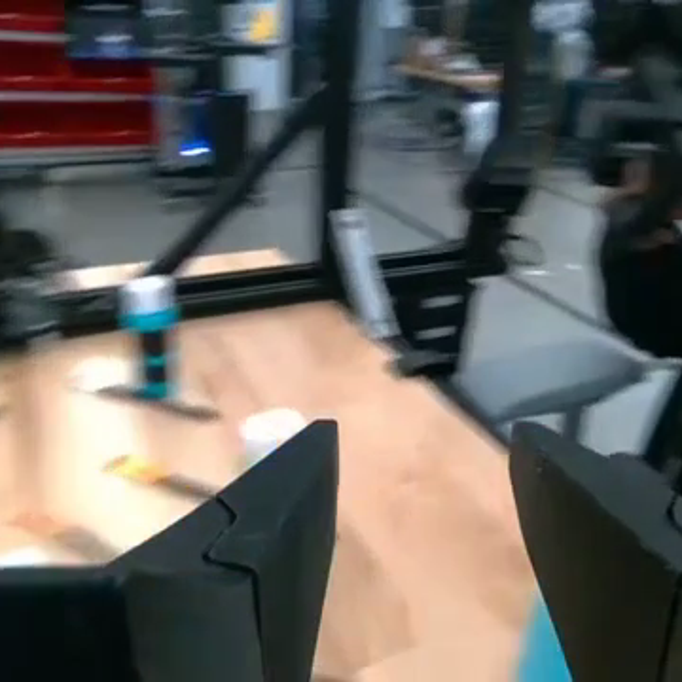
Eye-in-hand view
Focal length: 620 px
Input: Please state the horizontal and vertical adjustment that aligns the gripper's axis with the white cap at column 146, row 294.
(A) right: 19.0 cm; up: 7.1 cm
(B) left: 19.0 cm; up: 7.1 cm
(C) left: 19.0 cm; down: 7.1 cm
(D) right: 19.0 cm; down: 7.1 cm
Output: (C)
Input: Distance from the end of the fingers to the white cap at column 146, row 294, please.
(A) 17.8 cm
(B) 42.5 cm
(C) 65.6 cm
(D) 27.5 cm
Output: (B)
